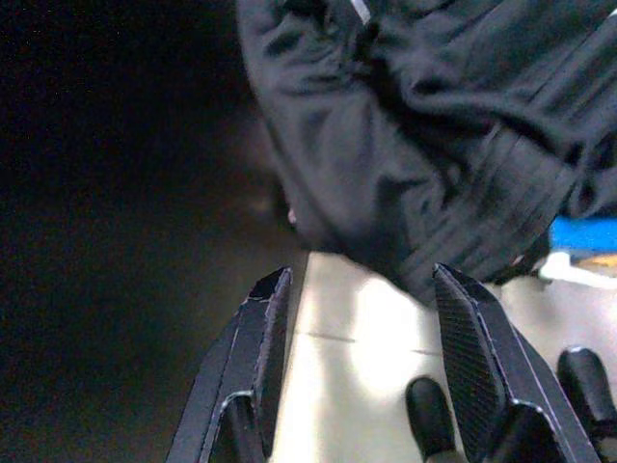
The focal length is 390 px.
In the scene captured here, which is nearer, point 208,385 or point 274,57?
point 208,385

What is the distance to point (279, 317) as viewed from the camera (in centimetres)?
9.1

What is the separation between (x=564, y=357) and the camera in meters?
0.602

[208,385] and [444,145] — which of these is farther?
[444,145]

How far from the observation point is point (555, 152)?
150 mm

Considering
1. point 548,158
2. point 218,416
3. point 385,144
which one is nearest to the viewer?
point 218,416

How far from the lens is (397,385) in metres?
0.646

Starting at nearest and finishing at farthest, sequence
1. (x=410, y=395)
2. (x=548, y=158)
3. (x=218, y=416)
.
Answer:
(x=218, y=416), (x=548, y=158), (x=410, y=395)

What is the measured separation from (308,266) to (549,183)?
583mm

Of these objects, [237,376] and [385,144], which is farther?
[385,144]

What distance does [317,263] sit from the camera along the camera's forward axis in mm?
710

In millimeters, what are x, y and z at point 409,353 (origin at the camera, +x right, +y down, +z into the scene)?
(165, 206, 655)

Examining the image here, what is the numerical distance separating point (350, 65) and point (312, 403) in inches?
23.64

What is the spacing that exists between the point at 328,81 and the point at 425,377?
22.41 inches

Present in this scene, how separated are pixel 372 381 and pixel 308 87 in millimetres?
575

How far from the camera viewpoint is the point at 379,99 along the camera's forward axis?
18.4 cm

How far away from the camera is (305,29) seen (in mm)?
190

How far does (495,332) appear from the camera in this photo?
0.255 feet

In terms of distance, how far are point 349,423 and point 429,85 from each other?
0.614 meters

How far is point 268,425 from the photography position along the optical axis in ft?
0.255

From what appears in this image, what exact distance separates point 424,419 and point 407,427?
5.2 centimetres

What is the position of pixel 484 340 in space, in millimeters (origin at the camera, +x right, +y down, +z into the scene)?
(34, 22, 77)

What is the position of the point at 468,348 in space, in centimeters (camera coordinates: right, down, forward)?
(3.4, 2.5, 8.4)
